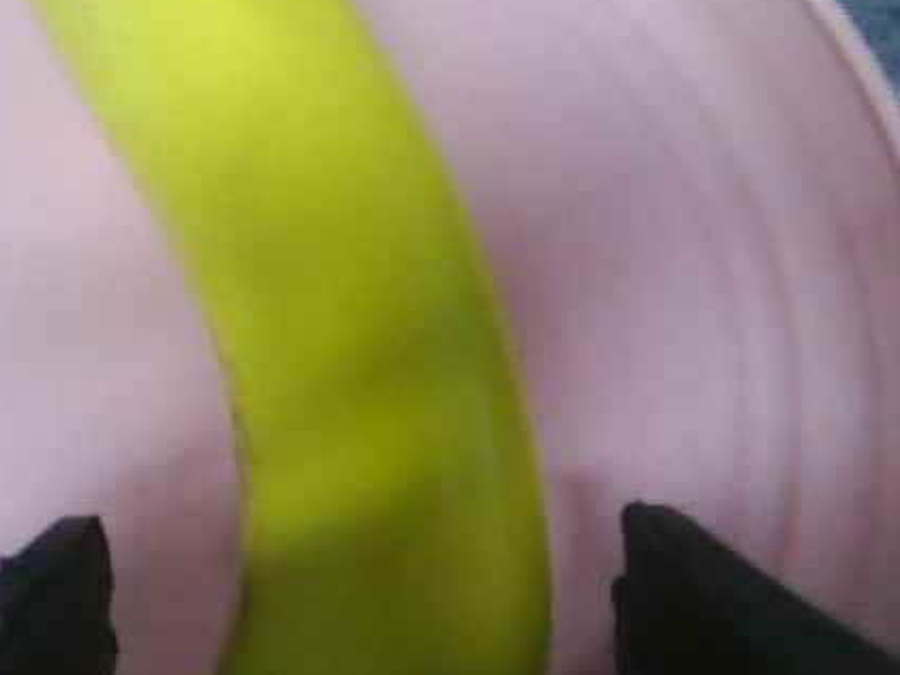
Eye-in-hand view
Query: Hey, is the hand aimed at the banana at pixel (335, 399) to within about 3.4 centimeters?
Result: Yes.
Query: How far in front of the end effector tip, along its axis, is the banana at pixel (335, 399)?
Result: 3.2 centimeters.
